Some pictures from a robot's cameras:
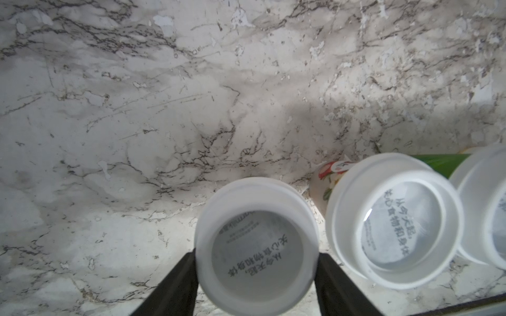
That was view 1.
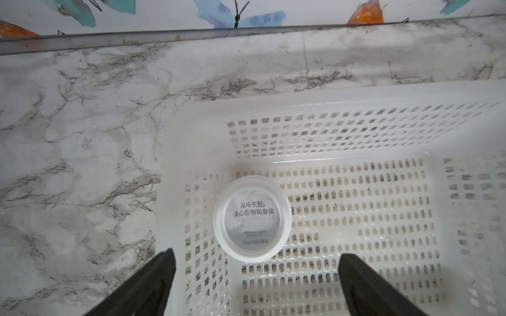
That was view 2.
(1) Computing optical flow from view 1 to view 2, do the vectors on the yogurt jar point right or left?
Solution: left
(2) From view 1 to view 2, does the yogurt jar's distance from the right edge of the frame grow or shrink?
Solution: grow
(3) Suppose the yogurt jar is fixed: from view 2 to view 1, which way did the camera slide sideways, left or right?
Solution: left
